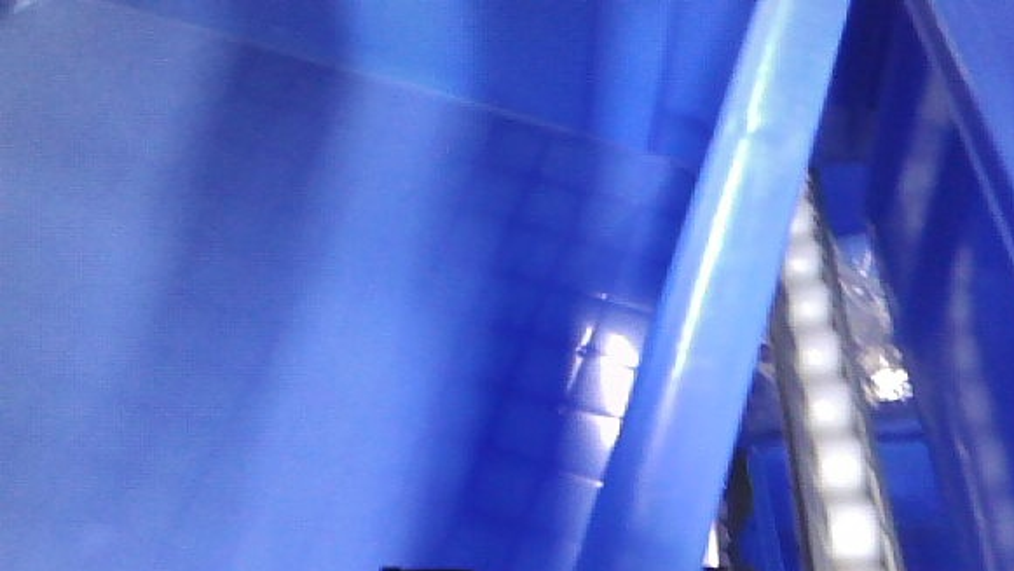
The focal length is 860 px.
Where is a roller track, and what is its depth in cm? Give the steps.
Pixel: (838, 507)
Endpoints: (792, 472), (872, 455)
Size in pixels = √((872 - 792)² + (472 - 455)²) = 82 px
True size ≈ 4.1 cm
Distance = focal length × true size / size in pixels = 860 × 4.1 / 82 = 43.0 cm
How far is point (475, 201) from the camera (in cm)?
34.0
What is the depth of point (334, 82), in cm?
36.1
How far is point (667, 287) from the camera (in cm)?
16.0
